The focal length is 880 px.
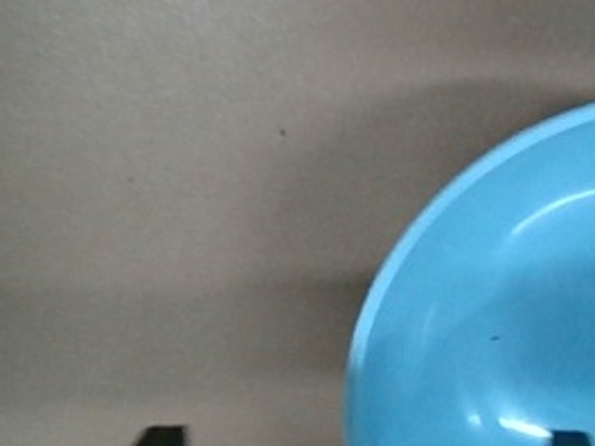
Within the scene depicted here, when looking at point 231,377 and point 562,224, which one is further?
point 231,377

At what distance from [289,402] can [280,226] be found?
0.156ft

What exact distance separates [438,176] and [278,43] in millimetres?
51

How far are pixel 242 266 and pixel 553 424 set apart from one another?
8.8cm

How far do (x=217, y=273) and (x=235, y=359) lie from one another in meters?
0.024

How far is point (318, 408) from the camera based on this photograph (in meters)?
0.234

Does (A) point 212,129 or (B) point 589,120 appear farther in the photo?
(A) point 212,129

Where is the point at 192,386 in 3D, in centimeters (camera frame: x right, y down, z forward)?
(-2.6, 4.2, 23.7)

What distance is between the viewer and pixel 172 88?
217 mm

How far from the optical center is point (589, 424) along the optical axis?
217 millimetres

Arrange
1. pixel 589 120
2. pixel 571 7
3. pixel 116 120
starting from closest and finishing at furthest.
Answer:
pixel 589 120 → pixel 571 7 → pixel 116 120

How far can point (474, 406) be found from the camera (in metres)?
0.216

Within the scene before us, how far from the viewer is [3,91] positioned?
22.2 cm

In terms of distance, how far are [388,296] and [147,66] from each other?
8.3cm

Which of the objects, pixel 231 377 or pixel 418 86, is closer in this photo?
pixel 418 86

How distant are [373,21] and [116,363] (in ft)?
0.363

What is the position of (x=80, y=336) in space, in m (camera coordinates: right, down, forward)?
(-0.055, 0.029, 0.237)

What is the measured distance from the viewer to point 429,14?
8.04 inches

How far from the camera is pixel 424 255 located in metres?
0.193

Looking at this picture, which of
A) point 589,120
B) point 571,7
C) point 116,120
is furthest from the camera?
point 116,120

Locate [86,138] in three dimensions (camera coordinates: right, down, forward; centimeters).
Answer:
(-5.1, -2.1, 22.3)

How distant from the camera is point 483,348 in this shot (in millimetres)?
215

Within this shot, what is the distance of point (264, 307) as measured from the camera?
0.749 ft
